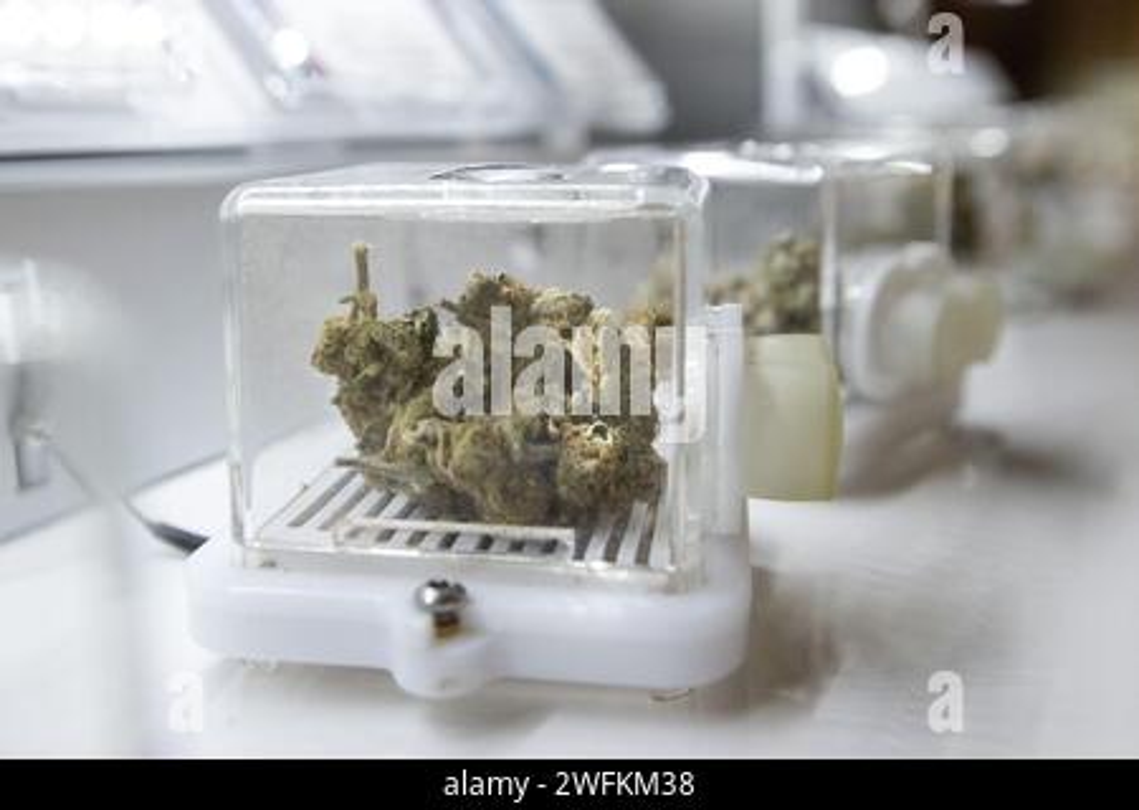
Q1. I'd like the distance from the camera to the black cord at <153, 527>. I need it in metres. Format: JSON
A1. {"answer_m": 0.300}

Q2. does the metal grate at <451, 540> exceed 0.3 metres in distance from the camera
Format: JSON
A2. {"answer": false}

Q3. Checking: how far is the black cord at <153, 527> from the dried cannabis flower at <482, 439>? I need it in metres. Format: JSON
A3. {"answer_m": 0.080}

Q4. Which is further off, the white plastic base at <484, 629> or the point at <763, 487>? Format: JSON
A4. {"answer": "point at <763, 487>"}

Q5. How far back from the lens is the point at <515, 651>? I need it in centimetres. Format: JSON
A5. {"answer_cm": 23.7}

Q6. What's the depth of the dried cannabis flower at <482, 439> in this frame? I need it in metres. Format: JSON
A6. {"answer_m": 0.248}

